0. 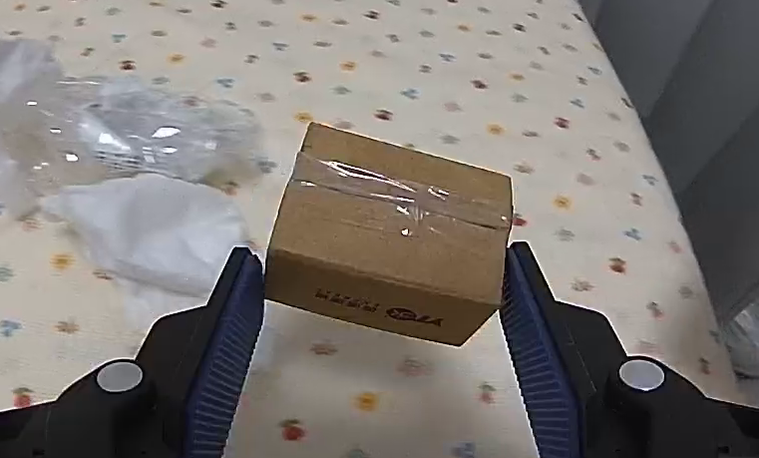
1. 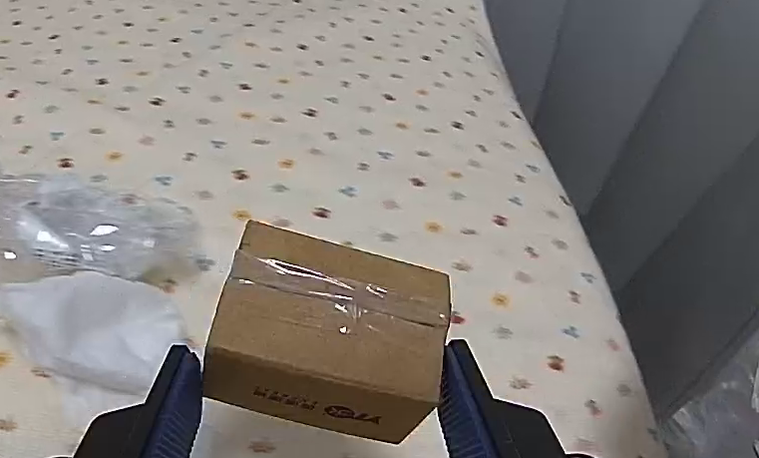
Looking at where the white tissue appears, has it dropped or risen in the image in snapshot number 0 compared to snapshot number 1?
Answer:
risen
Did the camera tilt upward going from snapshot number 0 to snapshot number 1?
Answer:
yes
